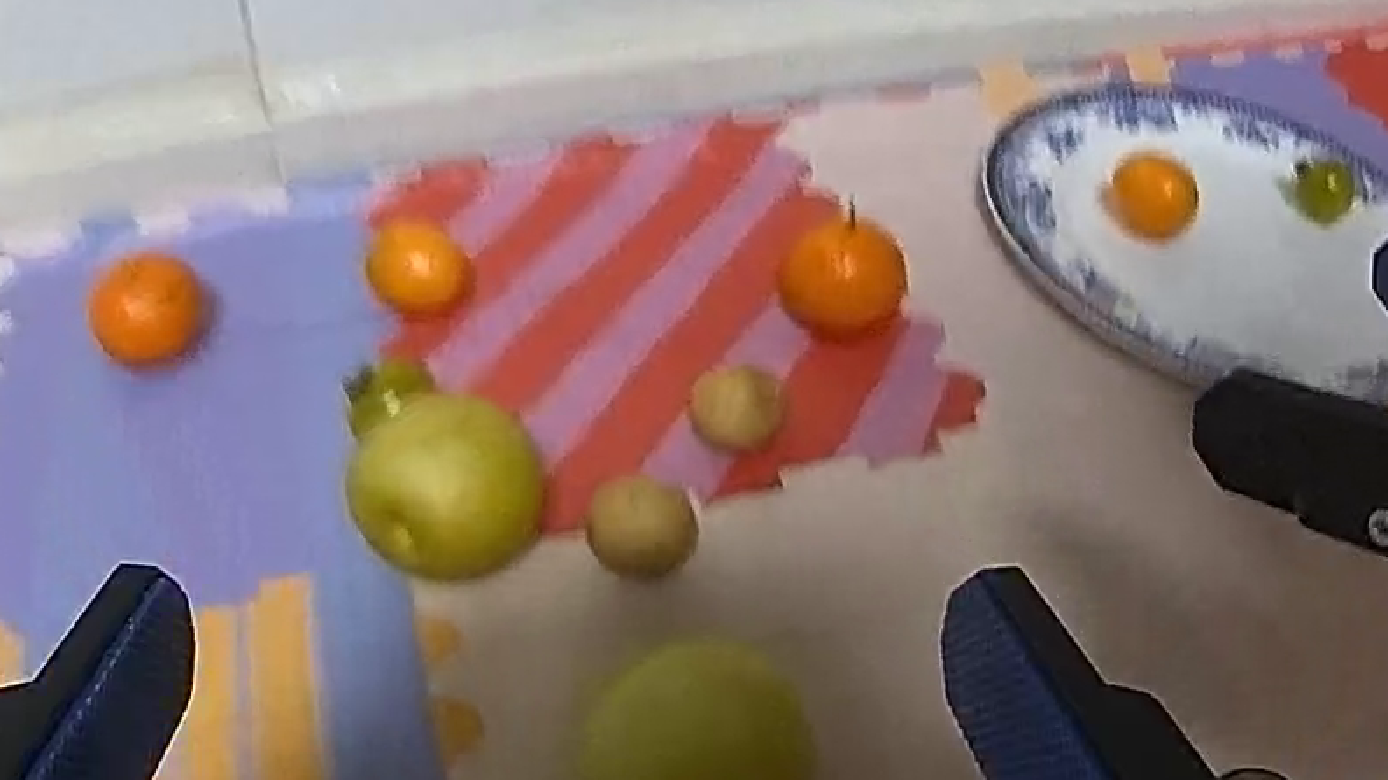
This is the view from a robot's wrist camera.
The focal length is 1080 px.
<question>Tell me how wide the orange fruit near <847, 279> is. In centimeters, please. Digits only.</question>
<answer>4.1</answer>
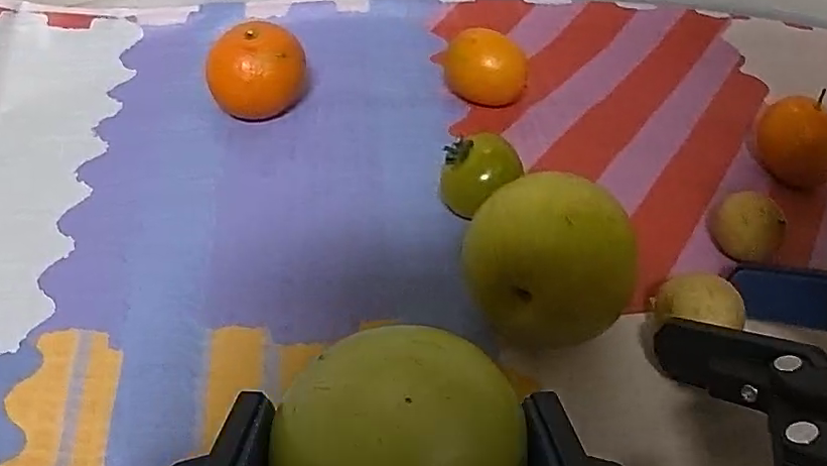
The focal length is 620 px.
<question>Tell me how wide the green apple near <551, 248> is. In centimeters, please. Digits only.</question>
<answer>4.6</answer>
